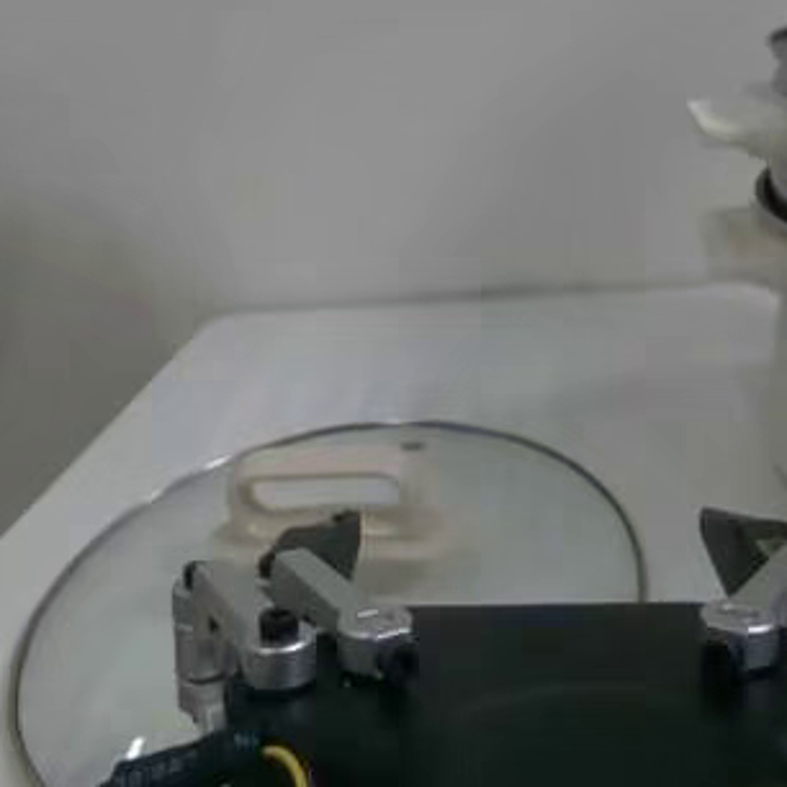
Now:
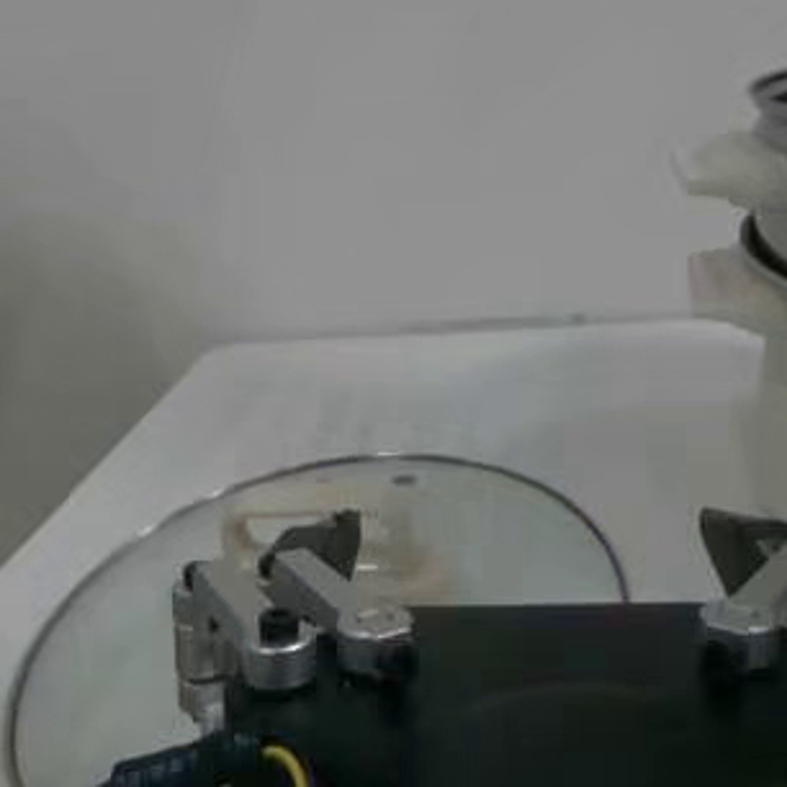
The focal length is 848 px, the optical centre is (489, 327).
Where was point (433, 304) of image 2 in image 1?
[437, 272]
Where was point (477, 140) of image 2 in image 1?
[481, 103]
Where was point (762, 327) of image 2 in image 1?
[779, 283]
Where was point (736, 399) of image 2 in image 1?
[747, 364]
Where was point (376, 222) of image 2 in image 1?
[379, 188]
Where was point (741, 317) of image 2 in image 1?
[758, 274]
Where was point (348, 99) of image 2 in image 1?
[349, 61]
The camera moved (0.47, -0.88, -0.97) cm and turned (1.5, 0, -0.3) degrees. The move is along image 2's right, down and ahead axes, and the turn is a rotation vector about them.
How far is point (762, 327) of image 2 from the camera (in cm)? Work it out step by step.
Match in image 1: (779, 283)
Lens distortion: small
Without the rotation = (779, 283) rotated by (-1.5, 0, 0.3) degrees = (779, 307)
Shift in y = 307 - 327 = -20 px
Pixels from centre = 307 - 327 = -20 px
Depth = (focal length * move down - pixels from centre * move ahead) / shift = (848 * (-0.88) - (-20) * (-0.97)) / (-20) = (-746.24 - 19.4) / (-20) = -765.64 / (-20) = 38.3 cm
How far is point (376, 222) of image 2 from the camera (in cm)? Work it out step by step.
Match in image 1: (379, 188)
Lens distortion: small
Without the rotation = (379, 188) rotated by (-1.5, 0, 0.3) degrees = (380, 210)
Shift in y = 210 - 222 = -12 px
Pixels from centre = 210 - 327 = -117 px
Depth = (focal length * move down - pixels from centre * move ahead) / shift = (848 * (-0.88) - (-117) * (-0.97)) / (-12) = (-746.24 - 113.49) / (-12) = -859.73 / (-12) = 71.6 cm
